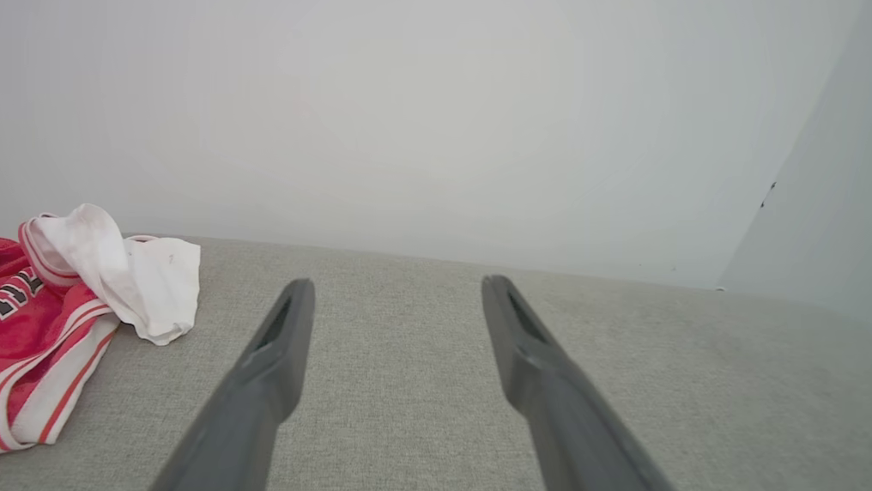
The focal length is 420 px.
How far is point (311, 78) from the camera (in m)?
0.517
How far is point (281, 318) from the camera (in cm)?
8.7
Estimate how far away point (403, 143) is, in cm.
56.9
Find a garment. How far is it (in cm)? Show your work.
Position in the image: (137, 270)
Endpoints: (19, 234), (197, 302)
Span in the image = √((197 - 19)² + (302 - 234)²) = 191 px
Actual span ≈ 13.2 cm
Depth = focal length · actual span / span in the image = 420 · 13.2 / 191 = 29.0 cm
